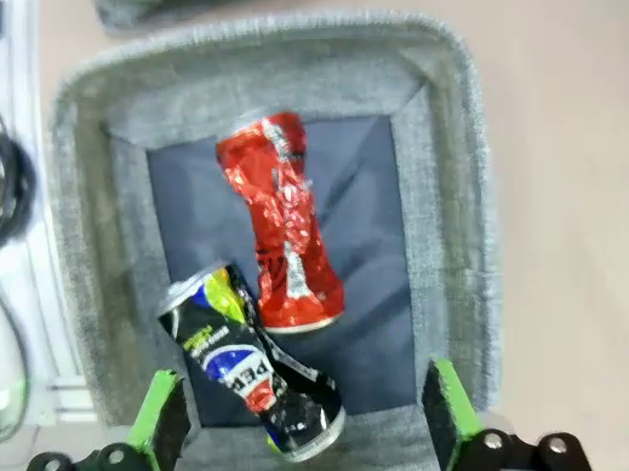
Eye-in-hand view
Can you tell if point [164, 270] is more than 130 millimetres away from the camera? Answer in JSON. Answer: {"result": true}
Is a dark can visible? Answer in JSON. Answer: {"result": true}
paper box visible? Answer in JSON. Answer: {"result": false}
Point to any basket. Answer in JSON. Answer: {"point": [86, 202]}
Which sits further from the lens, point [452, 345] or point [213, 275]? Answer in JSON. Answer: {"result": "point [452, 345]"}
